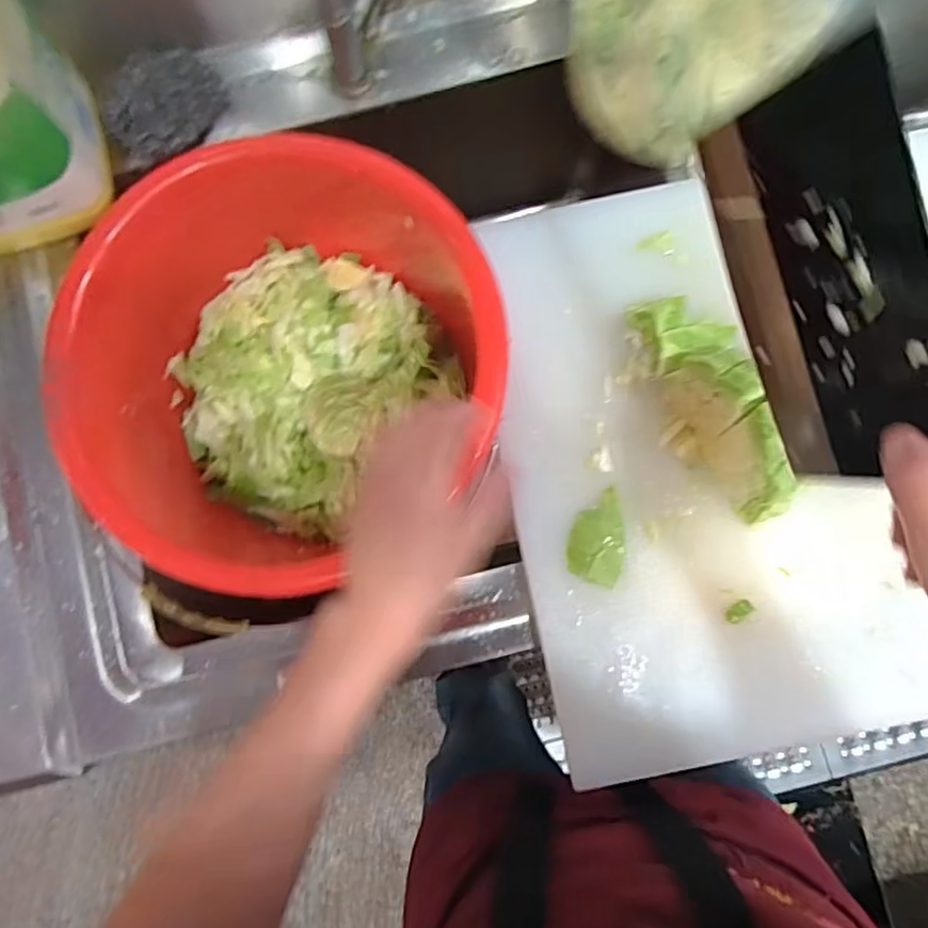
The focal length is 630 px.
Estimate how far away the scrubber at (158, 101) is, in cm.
53.0
